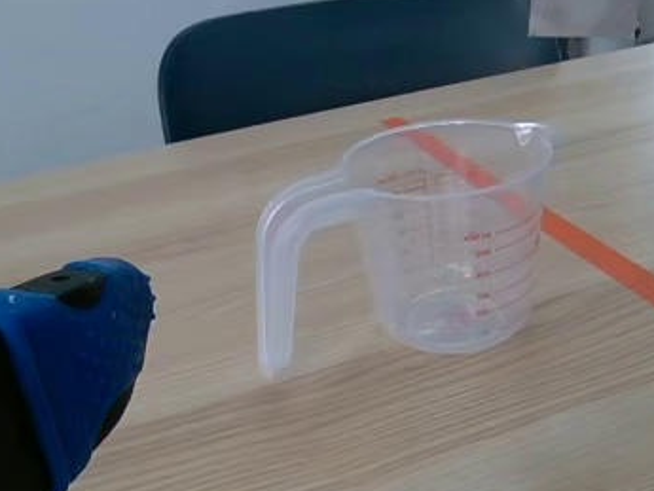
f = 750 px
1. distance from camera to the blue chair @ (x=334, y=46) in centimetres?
~81.5 cm
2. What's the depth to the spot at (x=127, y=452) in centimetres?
~30.8 cm
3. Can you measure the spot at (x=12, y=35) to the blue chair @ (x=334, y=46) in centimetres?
~93.9 cm
